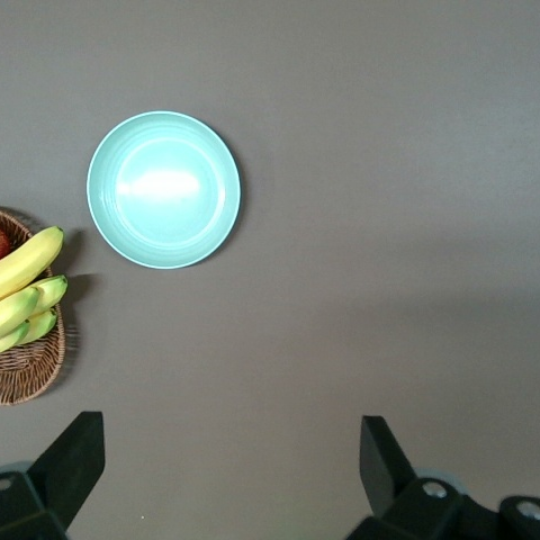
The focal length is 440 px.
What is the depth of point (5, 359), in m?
0.624
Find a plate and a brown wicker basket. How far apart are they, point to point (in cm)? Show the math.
Plate: at (162, 182), depth: about 57.1 cm
Brown wicker basket: at (10, 377), depth: about 62.3 cm
Offset across the image: about 35.4 cm
Depth offset = 62.3 - 57.1 = 5.2 cm
Distance = sqrt(offset across the image^2 + depth offset^2) = sqrt(35.4^2 + 5.2^2) = 35.8 cm
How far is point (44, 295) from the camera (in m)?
0.541
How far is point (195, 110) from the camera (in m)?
0.561
